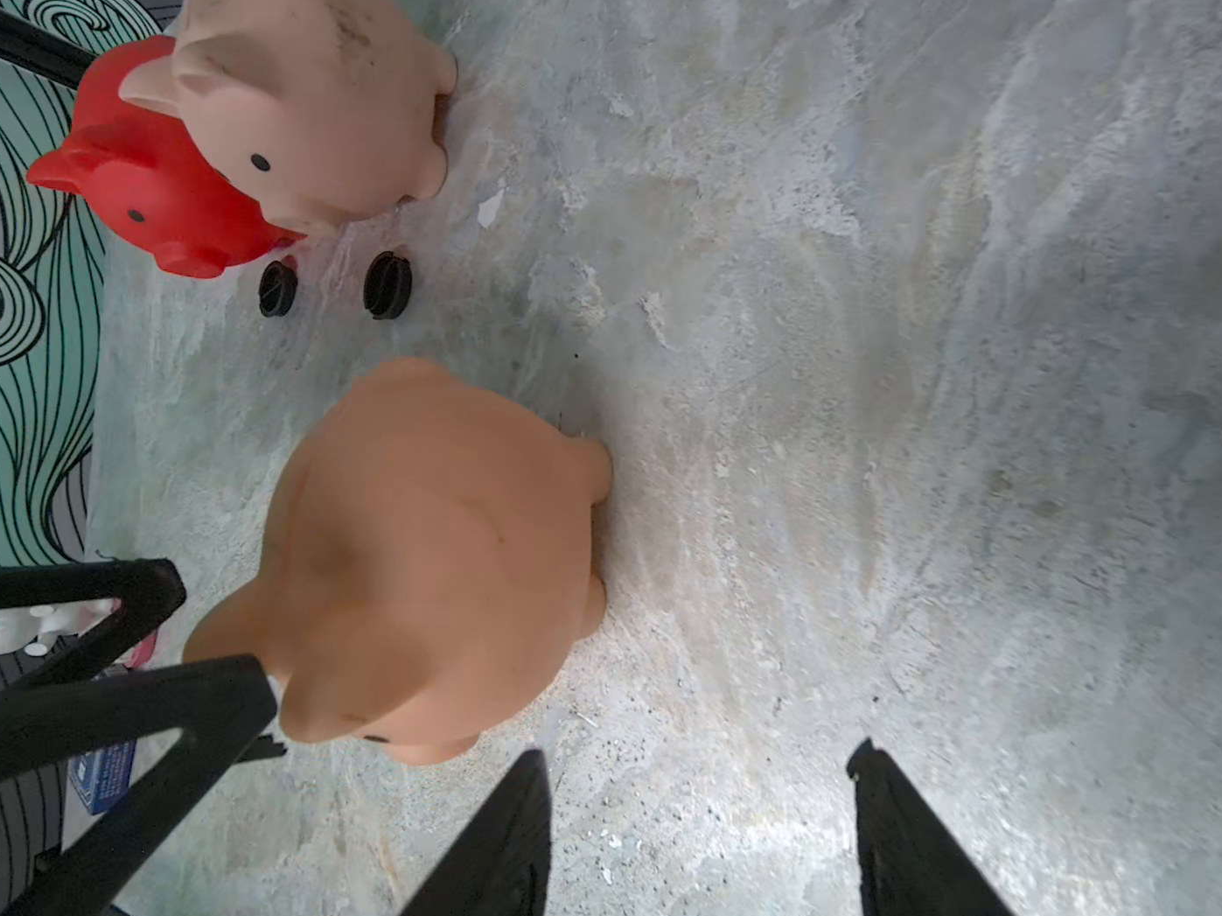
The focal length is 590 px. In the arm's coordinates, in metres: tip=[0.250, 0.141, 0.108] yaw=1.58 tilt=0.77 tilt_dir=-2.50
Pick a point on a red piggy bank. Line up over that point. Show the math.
Red piggy bank: pixel (150, 191)
Where the gripper would land: (863, 660)
Error right in the picture ≈ -0.343 m
Error up in the picture ≈ 0.201 m
Picture right, in the arm's axes = (cos(yaw), sin(yaw)) = (cos(1.58), sin(1.58)) = (-0.009, 1.000)
Picture up, in the arm's axes = (-sin(yaw), cos(yaw)) = (-1.000, -0.009)
Move = error right · picture right + error up · picture up = -0.343 · (-0.009, 1.000) + 0.201 · (-1.000, -0.009) = (-0.198, -0.345) m
Target = tip + move = (0.250, 0.141) + (-0.198, -0.345) = (0.052, -0.204) m
Distance to move = √((-0.198)² + (-0.345)²) = 0.398 m
Lined up before moving (within 0.02 m)? 0.398 ≥ 0.02, so no
